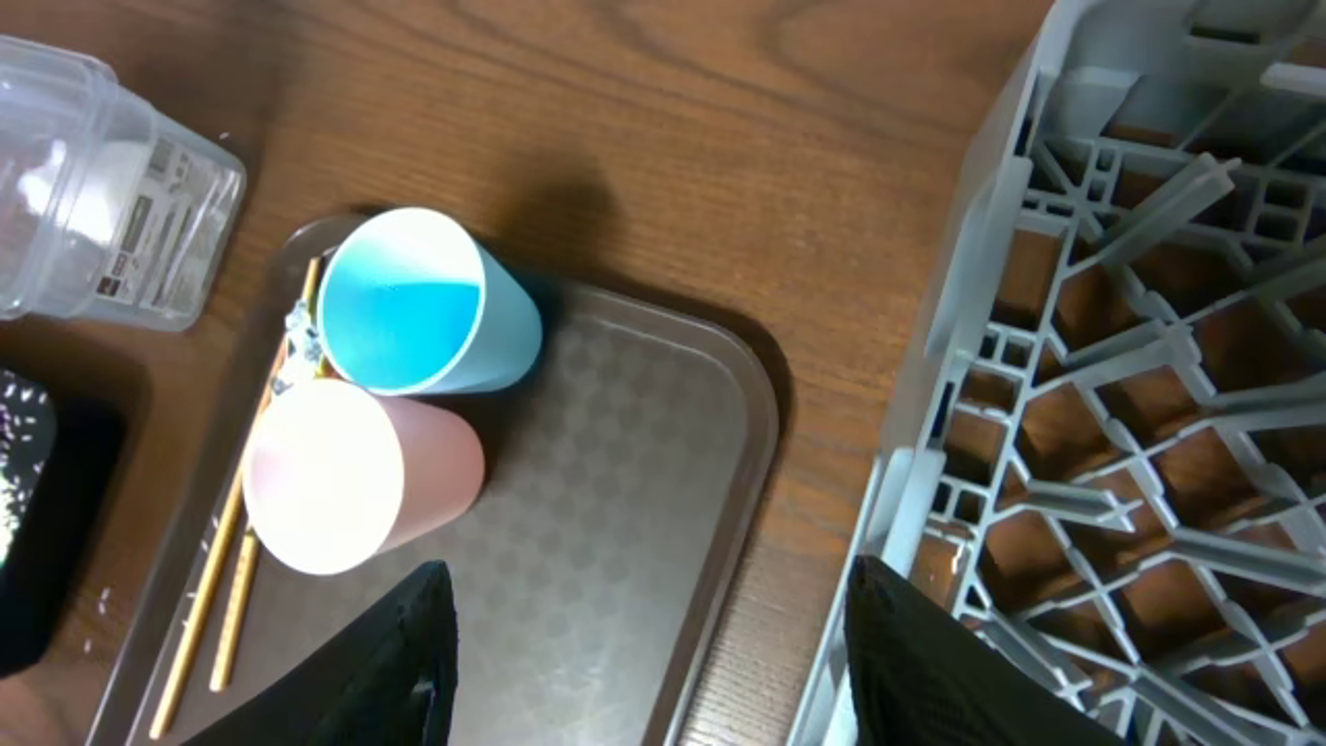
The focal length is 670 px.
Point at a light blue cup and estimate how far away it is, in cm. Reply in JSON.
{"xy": [429, 328], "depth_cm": 32.2}
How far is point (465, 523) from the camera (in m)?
0.339
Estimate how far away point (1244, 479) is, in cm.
25.7
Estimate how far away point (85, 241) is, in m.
0.324
